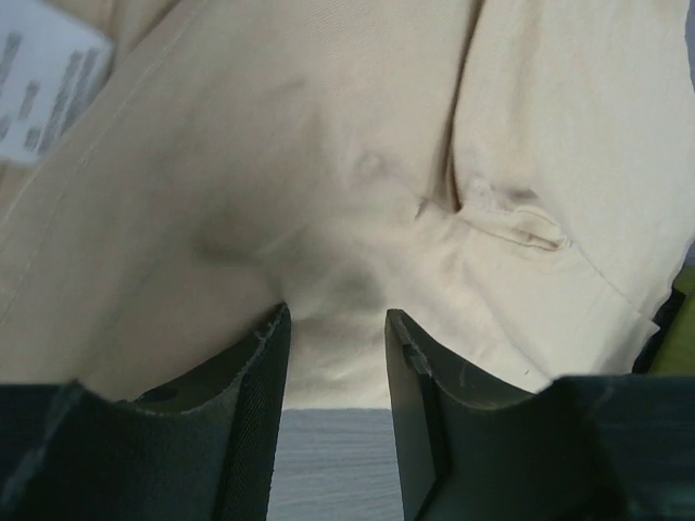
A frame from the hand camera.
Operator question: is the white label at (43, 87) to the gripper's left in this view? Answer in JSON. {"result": true}
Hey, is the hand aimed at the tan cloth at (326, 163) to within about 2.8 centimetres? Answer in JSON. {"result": false}
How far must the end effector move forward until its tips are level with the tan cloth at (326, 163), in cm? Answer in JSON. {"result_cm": 3.5}
